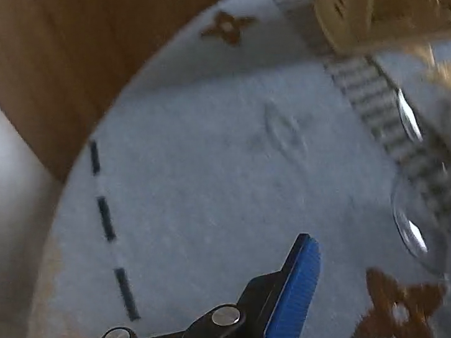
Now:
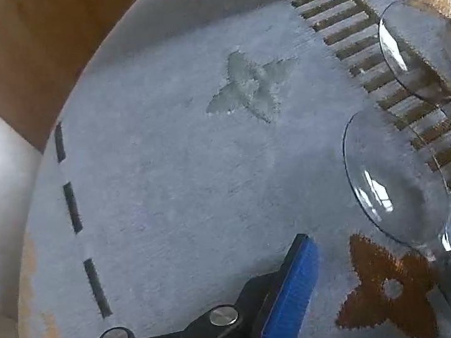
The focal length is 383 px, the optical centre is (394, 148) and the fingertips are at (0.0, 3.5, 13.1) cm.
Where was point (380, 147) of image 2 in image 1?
[395, 198]
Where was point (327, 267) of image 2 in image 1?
[345, 292]
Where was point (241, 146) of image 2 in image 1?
[275, 186]
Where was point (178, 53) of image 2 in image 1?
[218, 96]
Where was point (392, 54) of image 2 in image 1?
[408, 119]
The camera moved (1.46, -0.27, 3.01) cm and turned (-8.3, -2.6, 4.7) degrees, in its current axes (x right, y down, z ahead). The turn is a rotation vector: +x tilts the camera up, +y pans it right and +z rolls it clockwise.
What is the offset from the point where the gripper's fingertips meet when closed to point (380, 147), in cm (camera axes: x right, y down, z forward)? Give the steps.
Match in image 1: (395, 198)
Lens distortion: small
Corrected for the turn = (395, 198) rotated by (8.3, 2.6, -4.7) degrees = (414, 141)
Parallax in x = 414 − 380 = 34 px
Pixels from centre = 414 − 394 = 20 px
Depth = (focal length × move right − pixels from centre × move ahead) / parallax = (383 × 1.46 − 20 × 3.01) / 34 = (559.18 − 60.2) / 34 = 498.98 / 34 = 14.7 cm
Right of the camera = (x − centre x) × depth / focal length = (380 − 394) × 14.7 / 383 = -0.5 cm
Down from the camera = (y − centre y) × depth / focal length = (147 − 148) × 14.7 / 383 = 0.0 cm
From the fingertips = (right, down, depth) − fingertips = (-0.5, 0.0, 14.7) − (0.0, 3.5, 13.1) = (-0.5, -3.5, 1.6) cm
If I closed now, would that point be between the fingertips? no
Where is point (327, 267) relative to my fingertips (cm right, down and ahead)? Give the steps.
Match in image 1: (345, 292)
Lens distortion: small
Corrected for the turn = (345, 292) rotated by (8.3, 2.6, -4.7) degrees = (373, 234)
Parallax in x = 373 − 327 = 46 px
Pixels from centre = 373 − 394 = -21 px
Depth = (focal length × move right − pixels from centre × move ahead) / parallax = (383 × 1.46 − (-21) × 3.01) / 46 = (559.18 − (-63.21)) / 46 = 622.39 / 46 = 13.5 cm
Right of the camera ≈ -2.4 cm
Down from the camera ≈ 4.4 cm
From the fingertips = (right, down, depth) − fingertips = (-2.4, 4.4, 13.5) − (0.0, 3.5, 13.1) = (-2.4, 0.9, 0.4) cm
If I closed now, would that point be between the fingertips? maybe
